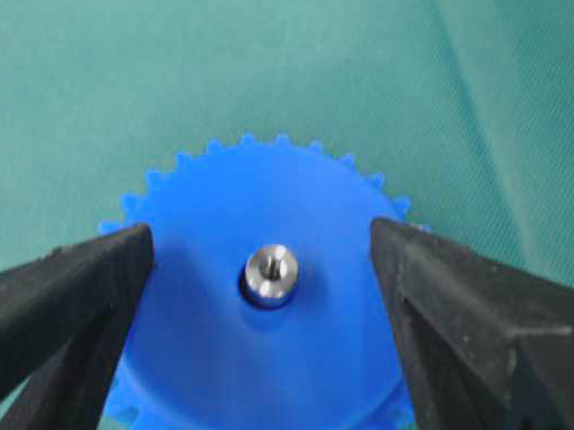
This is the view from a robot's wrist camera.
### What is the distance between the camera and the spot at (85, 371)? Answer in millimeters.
Its depth is about 130 millimeters.

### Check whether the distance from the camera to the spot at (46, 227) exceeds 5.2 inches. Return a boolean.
True

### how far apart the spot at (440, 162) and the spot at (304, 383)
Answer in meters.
They're about 0.092 meters apart.

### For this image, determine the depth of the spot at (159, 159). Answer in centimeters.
Roughly 20.9 centimeters.

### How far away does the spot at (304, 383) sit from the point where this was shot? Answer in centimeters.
It's about 14.6 centimeters away.

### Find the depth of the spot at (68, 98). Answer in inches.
Roughly 8.6 inches.

